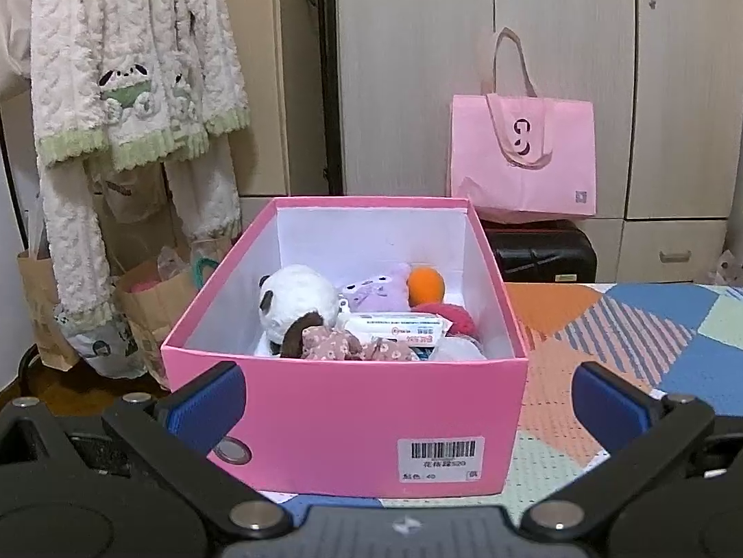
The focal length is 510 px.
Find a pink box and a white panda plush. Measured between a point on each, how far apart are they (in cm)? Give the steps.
Pink box: at (323, 428), depth ≈ 27.1 cm
White panda plush: at (296, 292), depth ≈ 41.3 cm
Difference in the image plane ≈ 7.7 cm
Depth difference = 41.3 - 27.1 = 14.2 cm
Distance = √(difference in the image plane² + depth difference²) = √(7.7² + 14.2²) = 16.2 cm
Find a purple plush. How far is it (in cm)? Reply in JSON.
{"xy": [384, 292], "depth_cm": 46.1}
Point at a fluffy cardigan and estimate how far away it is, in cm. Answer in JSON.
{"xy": [136, 72], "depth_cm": 82.8}
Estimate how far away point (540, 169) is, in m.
1.036
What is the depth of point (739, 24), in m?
1.010
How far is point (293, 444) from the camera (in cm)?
27.7
